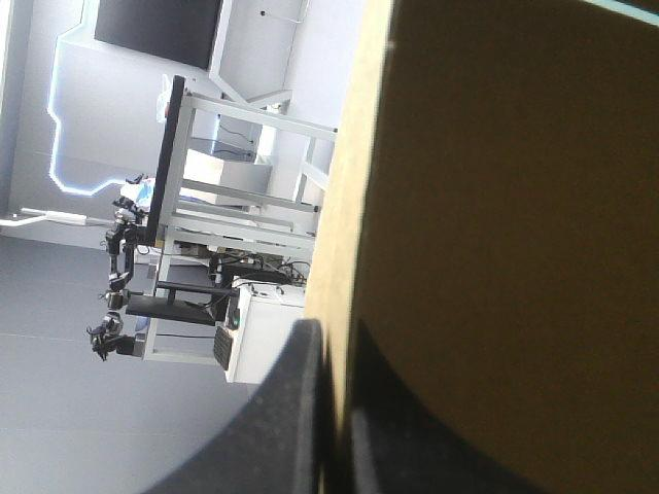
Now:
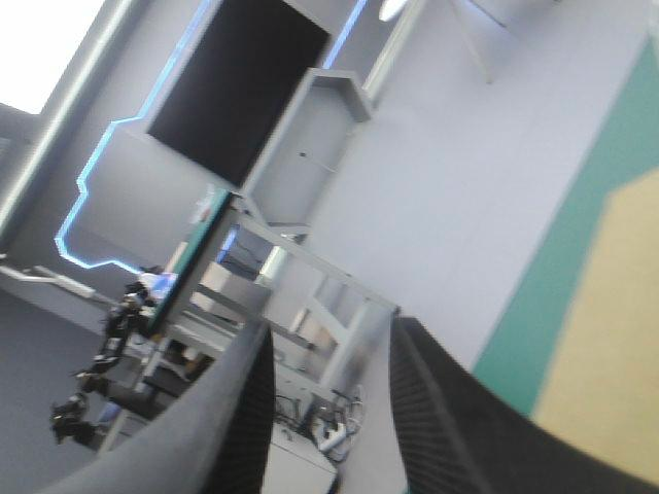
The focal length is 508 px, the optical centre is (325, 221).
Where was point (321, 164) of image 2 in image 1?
[285, 20]
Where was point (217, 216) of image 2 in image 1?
[175, 107]
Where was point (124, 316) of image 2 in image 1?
[121, 232]
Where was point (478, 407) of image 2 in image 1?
on the gripper
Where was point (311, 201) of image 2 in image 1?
[286, 64]
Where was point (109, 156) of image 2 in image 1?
[65, 75]
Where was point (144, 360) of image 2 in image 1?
[157, 266]
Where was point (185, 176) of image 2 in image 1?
[149, 74]
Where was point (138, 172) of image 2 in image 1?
[100, 83]
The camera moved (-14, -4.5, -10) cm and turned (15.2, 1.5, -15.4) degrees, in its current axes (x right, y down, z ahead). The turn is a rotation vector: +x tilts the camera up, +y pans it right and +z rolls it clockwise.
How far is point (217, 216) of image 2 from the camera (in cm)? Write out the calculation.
In image 1: (175, 107)
Lens distortion: small
With the camera's turn undone = (175, 107) rotated by (-15.2, -1.5, 15.4) degrees = (183, 205)
Disparity in x = 183 − 217 = -34 px
Pixels from centre = 183 − 325 = -142 px
Depth = (focal length × move right − pixels from centre × move ahead) ÷ disparity = (508 × (-14) − (-142) × (-10)) ÷ (-34) = (-7112 − 1420) ÷ (-34) = -8532 ÷ (-34) = 250.9 cm
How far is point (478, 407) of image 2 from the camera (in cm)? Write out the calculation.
In image 1: it moves with the camera, so can't triangulate
Estimated depth ≈ 7.9 cm
